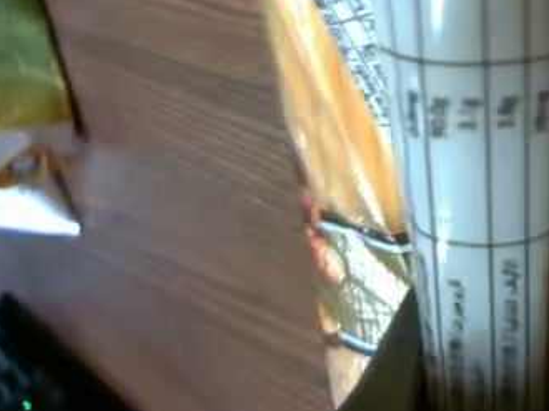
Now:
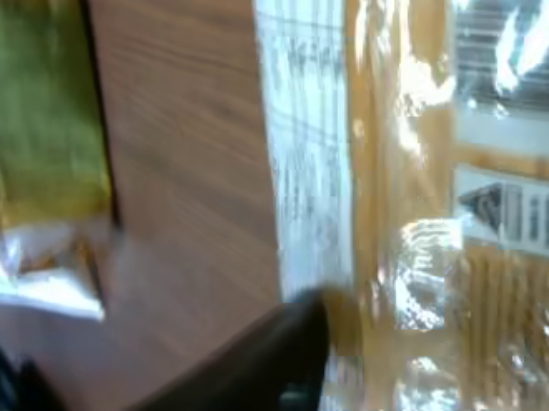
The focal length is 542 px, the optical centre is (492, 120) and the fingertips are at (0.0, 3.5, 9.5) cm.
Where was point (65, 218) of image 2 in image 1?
[20, 127]
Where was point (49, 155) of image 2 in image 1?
out of view
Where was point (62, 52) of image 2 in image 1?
out of view
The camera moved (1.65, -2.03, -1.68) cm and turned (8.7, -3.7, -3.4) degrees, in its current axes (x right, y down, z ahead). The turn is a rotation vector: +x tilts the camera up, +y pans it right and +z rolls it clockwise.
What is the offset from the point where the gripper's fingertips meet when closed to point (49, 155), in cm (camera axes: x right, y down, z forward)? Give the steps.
Match in image 1: out of view, so can't triangulate
Estimated depth: about 23.6 cm
Right of the camera: about -19.6 cm
Down from the camera: about 1.5 cm
From the fingertips = (right, down, depth) - fingertips = (-19.6, 1.5, 23.6) - (0.0, 3.5, 9.5) = (-19.6, -2.0, 14.1) cm
Between the fingers? no
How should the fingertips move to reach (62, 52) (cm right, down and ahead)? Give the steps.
Match in image 1: out of view, so can't triangulate
Estimated depth: about 22.8 cm
Right of the camera: about -18.4 cm
Down from the camera: about -2.9 cm
From the fingertips = (right, down, depth) - fingertips = (-18.4, -2.9, 22.8) - (0.0, 3.5, 9.5) = (-18.4, -6.4, 13.3) cm
Between the fingers? no
